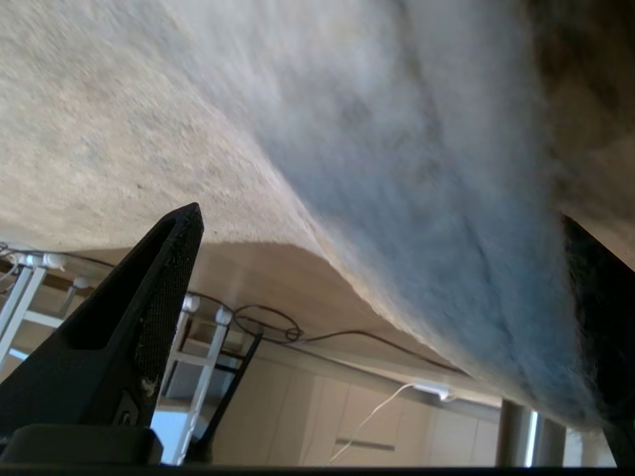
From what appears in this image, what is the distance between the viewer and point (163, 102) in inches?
8.76

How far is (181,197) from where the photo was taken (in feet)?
1.20

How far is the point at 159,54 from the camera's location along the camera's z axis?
186mm

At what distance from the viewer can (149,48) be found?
0.18 m

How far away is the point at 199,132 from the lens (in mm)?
244

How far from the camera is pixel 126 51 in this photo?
0.19m

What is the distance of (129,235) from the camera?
22.87 inches
